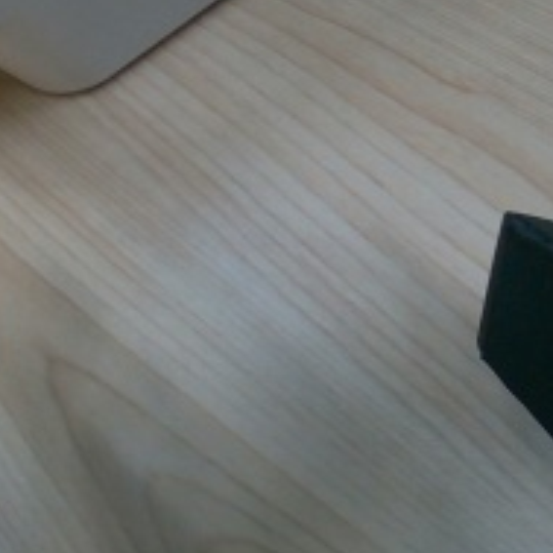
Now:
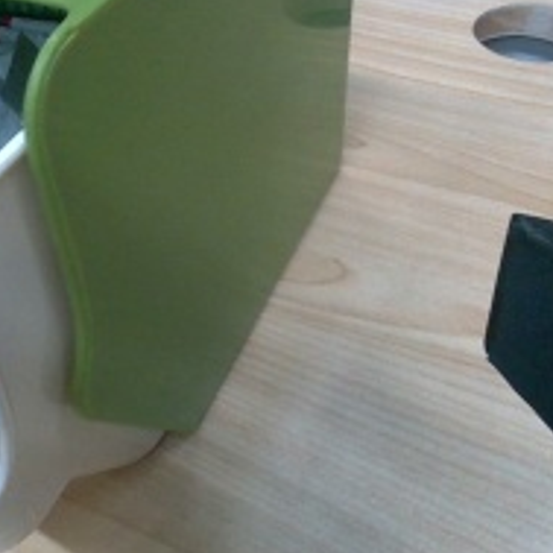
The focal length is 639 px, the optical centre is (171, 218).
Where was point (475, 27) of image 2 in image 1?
out of view
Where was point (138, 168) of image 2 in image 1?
out of view
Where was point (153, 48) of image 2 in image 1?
out of view
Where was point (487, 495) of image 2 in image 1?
out of view
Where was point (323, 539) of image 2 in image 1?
[425, 26]
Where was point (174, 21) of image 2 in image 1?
out of view
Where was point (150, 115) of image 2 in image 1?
out of view
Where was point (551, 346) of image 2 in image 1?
on the gripper
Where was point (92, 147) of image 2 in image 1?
out of view
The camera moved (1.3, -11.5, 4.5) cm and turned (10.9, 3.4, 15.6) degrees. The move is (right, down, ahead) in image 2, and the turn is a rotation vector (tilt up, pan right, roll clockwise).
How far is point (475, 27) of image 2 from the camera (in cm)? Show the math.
Same point in image 1: out of view, so can't triangulate
Depth ≈ 30.1 cm
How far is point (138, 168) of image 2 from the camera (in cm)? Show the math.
Same point in image 1: out of view, so can't triangulate
Depth ≈ 11.0 cm
